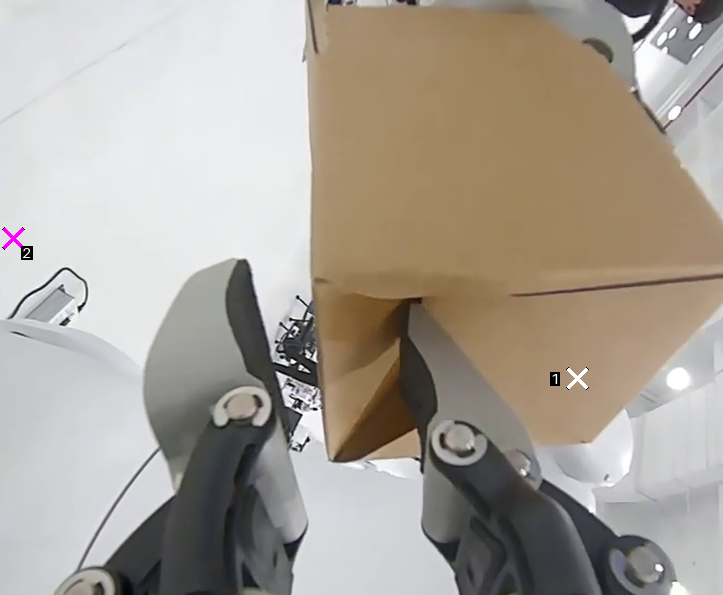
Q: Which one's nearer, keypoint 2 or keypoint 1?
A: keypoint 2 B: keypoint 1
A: B
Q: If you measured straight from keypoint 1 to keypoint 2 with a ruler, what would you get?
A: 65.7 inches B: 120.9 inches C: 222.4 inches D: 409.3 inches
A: A
